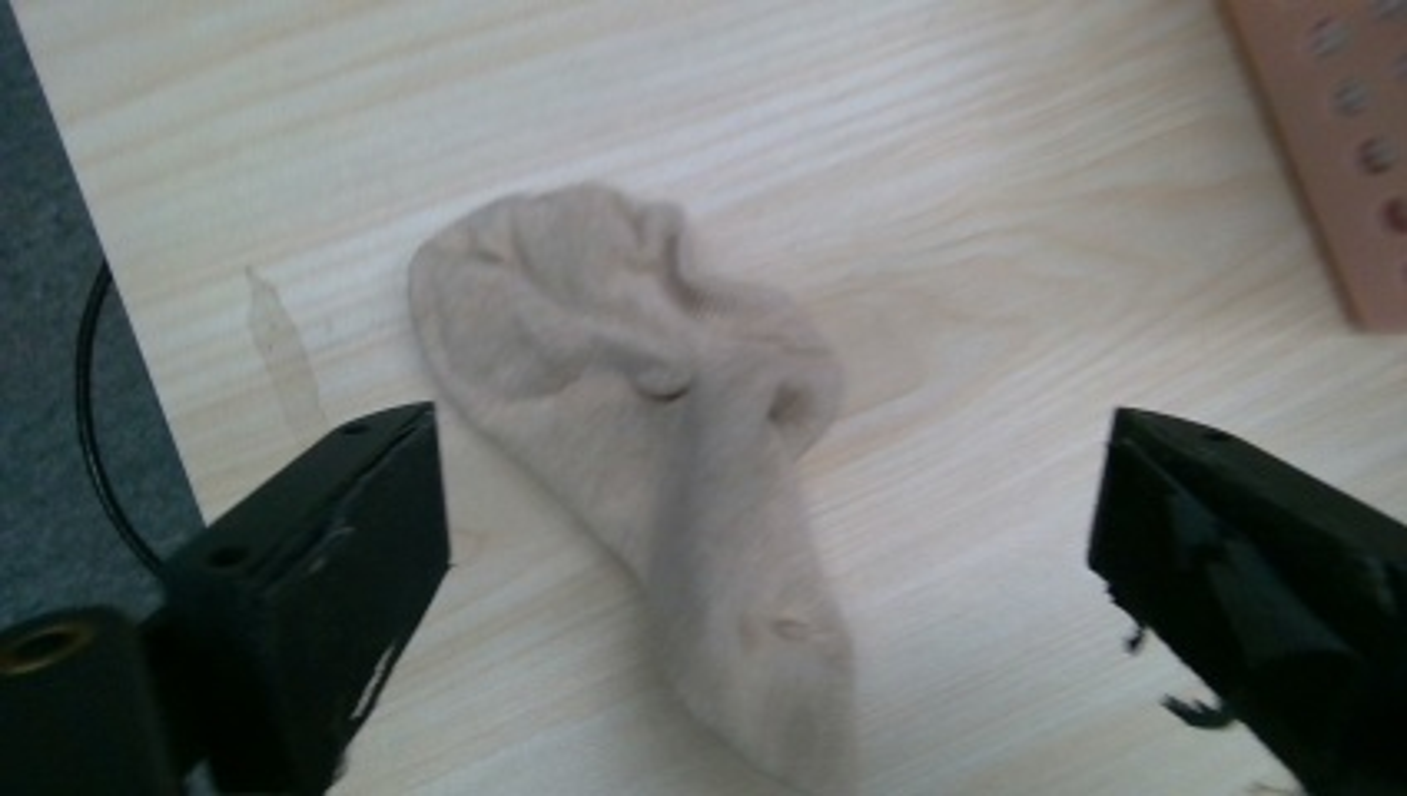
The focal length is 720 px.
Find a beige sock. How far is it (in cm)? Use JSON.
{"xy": [642, 373], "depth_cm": 17.9}
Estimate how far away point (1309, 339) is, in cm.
18.9
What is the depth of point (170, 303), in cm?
17.3
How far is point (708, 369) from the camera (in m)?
0.180
